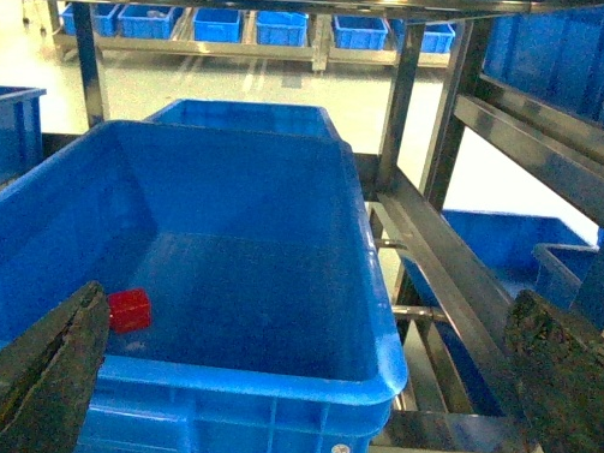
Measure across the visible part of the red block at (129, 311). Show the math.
Physical size ≈ 4.1 cm
Endpoints: (125, 290), (133, 329)
Size in pixels = √((133 - 125)² + (329 - 290)²) = 40 px
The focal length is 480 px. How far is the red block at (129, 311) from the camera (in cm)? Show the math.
Distance = focal length · physical size / size in pixels = 480 · 4.1 / 40 = 49.2 cm
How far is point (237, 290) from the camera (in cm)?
59.5
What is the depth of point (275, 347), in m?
0.508
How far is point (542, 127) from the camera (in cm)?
72.7
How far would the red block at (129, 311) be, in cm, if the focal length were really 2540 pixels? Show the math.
Distance = focal length · physical size / size in pixels = 2540 · 4.1 / 40 = 260.4 cm
